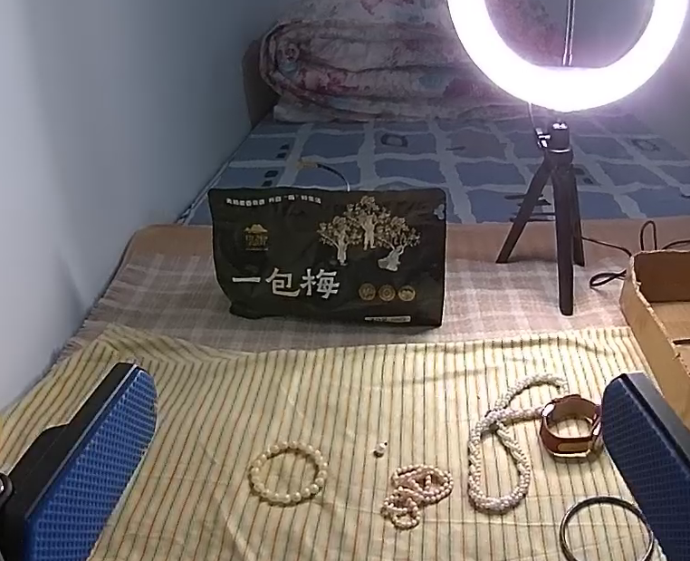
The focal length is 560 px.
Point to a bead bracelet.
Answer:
(288, 471)

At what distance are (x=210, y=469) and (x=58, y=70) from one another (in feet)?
1.44

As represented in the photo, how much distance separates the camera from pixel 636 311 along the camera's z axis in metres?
0.50

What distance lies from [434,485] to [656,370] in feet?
0.78

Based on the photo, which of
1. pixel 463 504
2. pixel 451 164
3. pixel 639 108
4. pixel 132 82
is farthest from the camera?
pixel 639 108

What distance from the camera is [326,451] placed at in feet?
1.43

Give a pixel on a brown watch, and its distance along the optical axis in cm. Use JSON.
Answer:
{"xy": [571, 426], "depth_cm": 43.7}

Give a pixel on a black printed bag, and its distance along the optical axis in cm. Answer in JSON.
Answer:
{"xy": [329, 270], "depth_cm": 56.3}

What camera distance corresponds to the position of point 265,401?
48.4 cm

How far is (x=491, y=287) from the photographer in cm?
63.3

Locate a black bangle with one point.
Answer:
[605,537]

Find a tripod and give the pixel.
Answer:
(567,7)

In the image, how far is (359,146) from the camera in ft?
3.74

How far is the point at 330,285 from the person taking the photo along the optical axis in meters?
0.57

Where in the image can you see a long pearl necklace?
[499,451]

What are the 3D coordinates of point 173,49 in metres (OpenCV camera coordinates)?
(-0.286, -0.370, 0.828)

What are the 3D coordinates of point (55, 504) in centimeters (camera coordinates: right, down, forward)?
(-4.5, 3.6, 7.5)

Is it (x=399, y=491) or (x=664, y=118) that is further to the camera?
(x=664, y=118)

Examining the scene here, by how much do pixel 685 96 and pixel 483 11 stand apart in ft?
5.55

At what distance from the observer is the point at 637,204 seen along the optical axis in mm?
843

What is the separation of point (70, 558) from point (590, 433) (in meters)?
0.43

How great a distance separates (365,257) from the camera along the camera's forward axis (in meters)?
0.55

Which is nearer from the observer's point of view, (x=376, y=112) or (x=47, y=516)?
(x=47, y=516)
